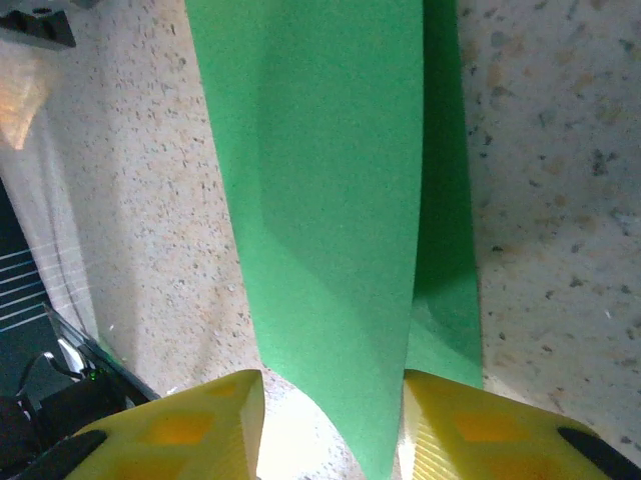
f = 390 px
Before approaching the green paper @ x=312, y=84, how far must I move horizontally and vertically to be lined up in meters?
left 0.004, up 0.064

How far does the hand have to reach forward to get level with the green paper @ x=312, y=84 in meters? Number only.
0.046

